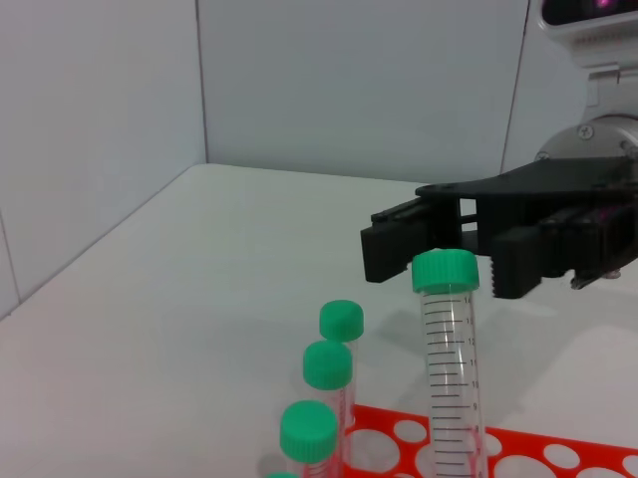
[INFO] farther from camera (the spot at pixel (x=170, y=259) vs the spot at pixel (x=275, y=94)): The spot at pixel (x=275, y=94).
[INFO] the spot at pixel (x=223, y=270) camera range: 54.8 cm.
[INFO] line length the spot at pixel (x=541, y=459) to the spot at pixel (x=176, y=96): 56.6 cm.
